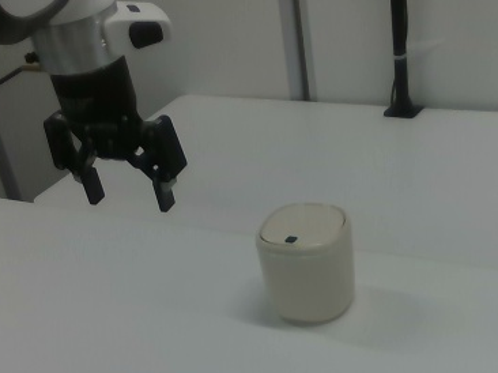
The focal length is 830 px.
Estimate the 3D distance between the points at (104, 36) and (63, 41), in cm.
3.7
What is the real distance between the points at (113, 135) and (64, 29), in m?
0.12
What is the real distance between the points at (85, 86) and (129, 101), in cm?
5.0
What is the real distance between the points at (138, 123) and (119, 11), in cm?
11.0
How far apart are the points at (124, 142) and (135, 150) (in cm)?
1.7
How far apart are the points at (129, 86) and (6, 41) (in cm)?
15.4
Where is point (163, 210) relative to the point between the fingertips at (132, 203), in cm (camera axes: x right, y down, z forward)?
3.8, 1.0, -2.8
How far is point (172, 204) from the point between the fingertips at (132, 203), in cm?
5.5
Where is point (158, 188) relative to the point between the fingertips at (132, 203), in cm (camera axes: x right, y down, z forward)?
3.5, -1.1, -4.5
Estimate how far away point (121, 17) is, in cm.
76.3
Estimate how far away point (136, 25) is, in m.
0.77
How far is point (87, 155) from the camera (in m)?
0.86
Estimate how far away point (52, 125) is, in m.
0.86
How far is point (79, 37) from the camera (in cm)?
74.7
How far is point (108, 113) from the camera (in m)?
0.80
